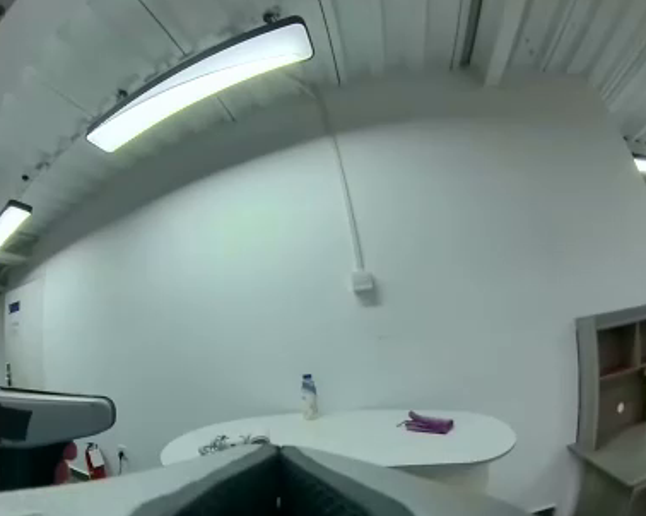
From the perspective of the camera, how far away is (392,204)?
1.321 m

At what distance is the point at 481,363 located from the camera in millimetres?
1037

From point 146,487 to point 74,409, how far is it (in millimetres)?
116

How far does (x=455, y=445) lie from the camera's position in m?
0.603

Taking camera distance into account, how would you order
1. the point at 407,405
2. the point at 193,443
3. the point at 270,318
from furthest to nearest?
the point at 270,318 → the point at 407,405 → the point at 193,443

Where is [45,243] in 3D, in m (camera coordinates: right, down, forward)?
(-3.051, -0.360, 1.953)

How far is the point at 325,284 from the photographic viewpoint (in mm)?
1260

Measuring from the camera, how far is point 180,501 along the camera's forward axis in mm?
43

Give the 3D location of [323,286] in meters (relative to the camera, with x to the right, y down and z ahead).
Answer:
(0.006, 0.136, 1.258)

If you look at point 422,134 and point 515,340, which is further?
point 422,134

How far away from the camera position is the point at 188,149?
172.1cm

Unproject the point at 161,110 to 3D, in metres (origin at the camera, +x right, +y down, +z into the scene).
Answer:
(-0.764, -0.787, 1.105)

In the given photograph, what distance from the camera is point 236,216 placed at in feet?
4.792

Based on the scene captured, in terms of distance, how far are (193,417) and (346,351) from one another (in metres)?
0.962

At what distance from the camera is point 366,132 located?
1474 mm

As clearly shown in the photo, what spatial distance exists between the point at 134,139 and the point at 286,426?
2.155 m

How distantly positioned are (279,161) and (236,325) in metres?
0.979

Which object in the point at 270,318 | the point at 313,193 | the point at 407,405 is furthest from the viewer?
the point at 313,193

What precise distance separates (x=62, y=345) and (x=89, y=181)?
1526mm

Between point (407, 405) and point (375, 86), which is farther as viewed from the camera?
point (375, 86)

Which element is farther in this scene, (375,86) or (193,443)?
(375,86)

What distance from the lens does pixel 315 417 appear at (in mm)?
984

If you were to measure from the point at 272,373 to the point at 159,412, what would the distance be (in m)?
0.840
